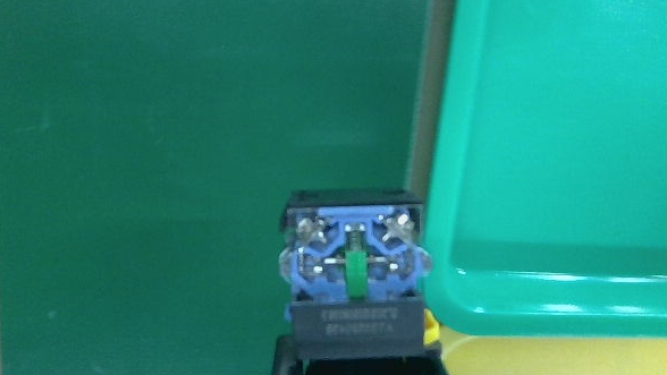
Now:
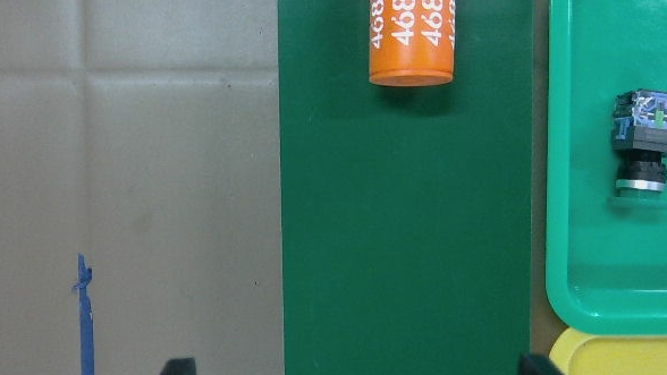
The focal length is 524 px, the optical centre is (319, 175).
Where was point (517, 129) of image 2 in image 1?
[401, 43]
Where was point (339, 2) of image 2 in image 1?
out of view
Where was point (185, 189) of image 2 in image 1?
out of view
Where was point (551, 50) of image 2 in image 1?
out of view
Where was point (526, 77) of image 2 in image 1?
out of view
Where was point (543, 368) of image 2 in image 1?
on the gripper
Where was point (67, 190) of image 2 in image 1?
out of view
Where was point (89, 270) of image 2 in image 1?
out of view
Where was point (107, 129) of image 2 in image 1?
out of view
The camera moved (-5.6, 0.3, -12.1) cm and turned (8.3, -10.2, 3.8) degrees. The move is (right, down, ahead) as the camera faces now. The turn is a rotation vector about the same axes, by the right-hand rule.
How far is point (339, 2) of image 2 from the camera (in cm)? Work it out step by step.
Same point in image 1: out of view, so can't triangulate
Depth by eye ≈ 30.6 cm
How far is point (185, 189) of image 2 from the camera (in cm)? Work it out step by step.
Same point in image 1: out of view, so can't triangulate
Depth by eye ≈ 39.1 cm
